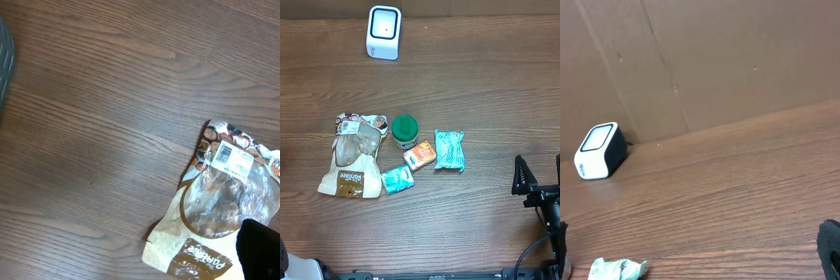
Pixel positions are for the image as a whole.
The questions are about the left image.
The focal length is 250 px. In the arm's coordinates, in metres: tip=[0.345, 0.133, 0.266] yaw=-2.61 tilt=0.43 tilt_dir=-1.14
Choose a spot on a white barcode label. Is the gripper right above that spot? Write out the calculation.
White barcode label: at (231, 156)
Spot straight below the gripper: (106, 158)
Offset right in the picture ~ 0.172 m
Offset up in the picture ~ 0.005 m
Picture right, in the arm's axes = (cos(yaw), sin(yaw)) = (cos(-2.61), sin(-2.61)) = (-0.862, -0.507)
Picture up, in the arm's axes = (-sin(yaw), cos(yaw)) = (0.507, -0.862)
Move = offset right * picture right + offset up * picture up = 0.172 * (-0.862, -0.507) + 0.005 * (0.507, -0.862) = (-0.146, -0.092) m
New position = tip + move = (0.345, 0.133) + (-0.146, -0.092) = (0.199, 0.041) m
Length of the move = sqrt((-0.146)**2 + (-0.092)**2) = 0.173 m
Lined up (within 0.02 m)? 0.173 >= 0.02, so no
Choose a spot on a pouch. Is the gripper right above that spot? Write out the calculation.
Pouch: at (231, 195)
Spot straight below the gripper: (106, 158)
Offset right in the picture ~ 0.172 m
Offset up in the picture ~ -0.048 m
Picture right, in the arm's axes = (cos(yaw), sin(yaw)) = (cos(-2.61), sin(-2.61)) = (-0.862, -0.507)
Picture up, in the arm's axes = (-sin(yaw), cos(yaw)) = (0.507, -0.862)
Move = offset right * picture right + offset up * picture up = 0.172 * (-0.862, -0.507) + (-0.048) * (0.507, -0.862) = (-0.173, -0.046) m
New position = tip + move = (0.345, 0.133) + (-0.173, -0.046) = (0.172, 0.087) m
Length of the move = sqrt((-0.173)**2 + (-0.046)**2) = 0.179 m
Lined up (within 0.02 m)? 0.179 >= 0.02, so no
